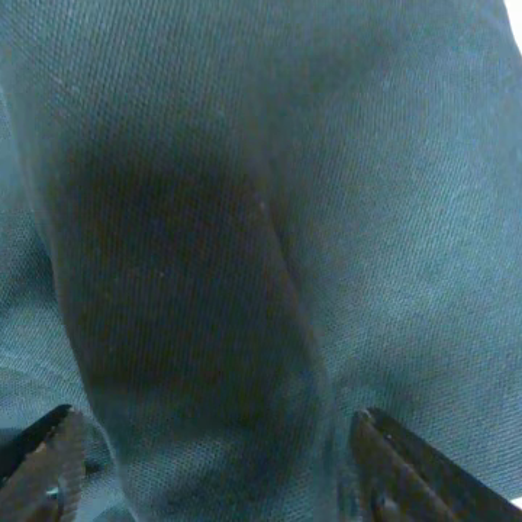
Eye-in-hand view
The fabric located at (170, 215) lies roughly 4 centimeters from the fingertips.
